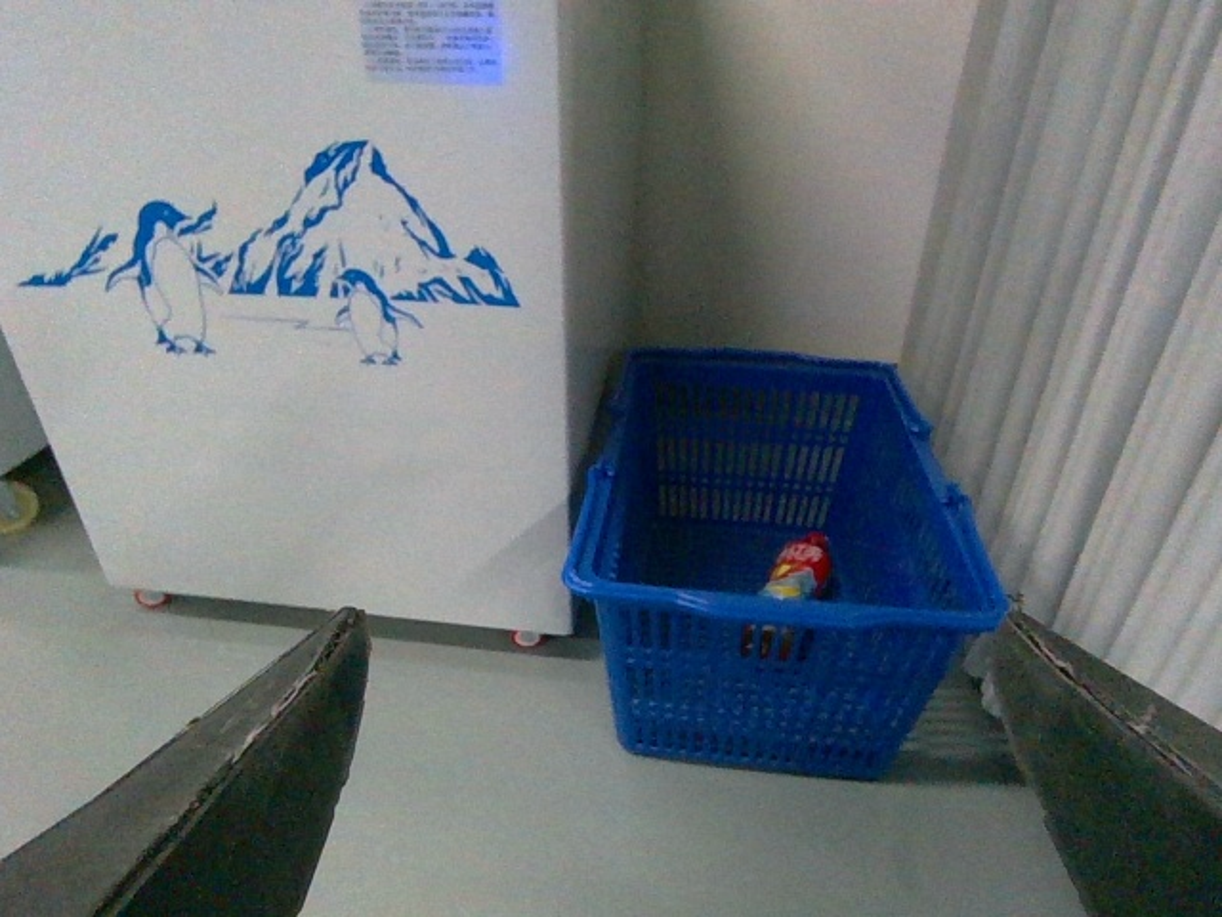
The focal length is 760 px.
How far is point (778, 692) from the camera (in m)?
0.68
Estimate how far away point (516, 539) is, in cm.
75.4
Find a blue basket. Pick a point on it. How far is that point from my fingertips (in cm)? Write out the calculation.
Where the fingertips would meet: at (671, 638), depth ≈ 10.0 cm
Blue basket: at (766, 696), depth ≈ 68.2 cm
Forward = object depth − fingertip depth = 68.2 − 10.0 = 58.2 cm
Right of the fingertips ≈ 13.1 cm
Down from the fingertips ≈ 18.3 cm
Straight-line distance = √(forward² + right² + down²) = √(58.2² + 13.1² + 18.3²) = 62.4 cm
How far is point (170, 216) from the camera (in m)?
0.61
